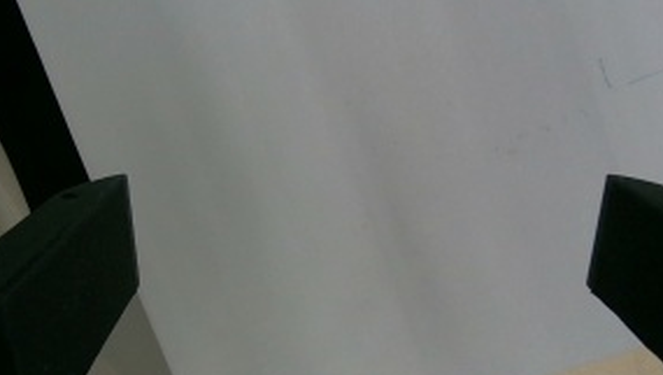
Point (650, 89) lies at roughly 292 millimetres from the camera.
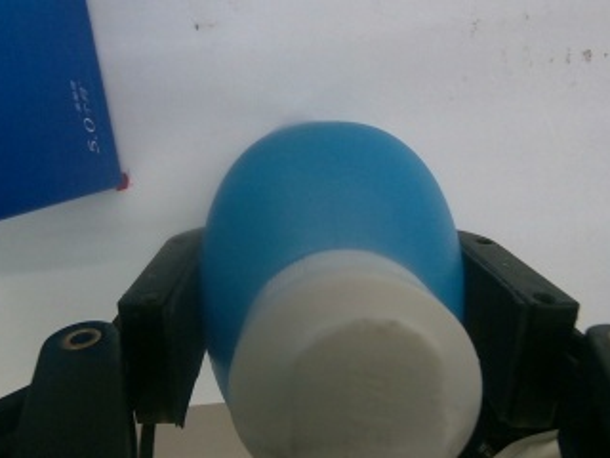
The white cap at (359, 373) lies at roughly 57 millimetres from the camera.
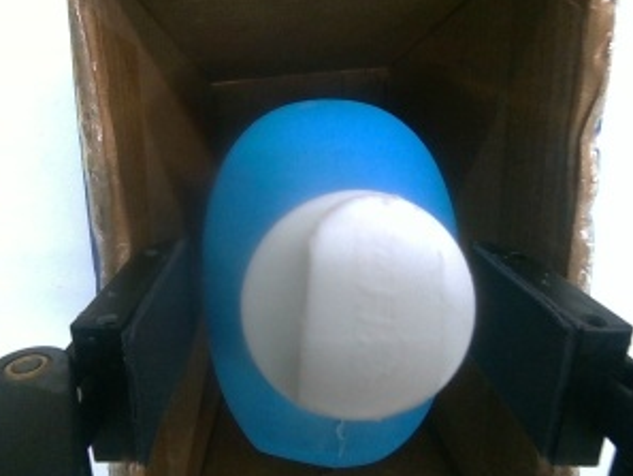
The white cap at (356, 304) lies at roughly 49 millimetres from the camera.
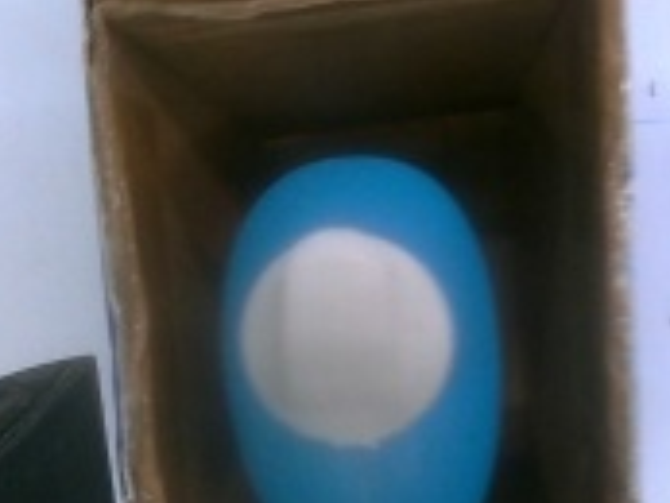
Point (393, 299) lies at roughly 122 millimetres from the camera.
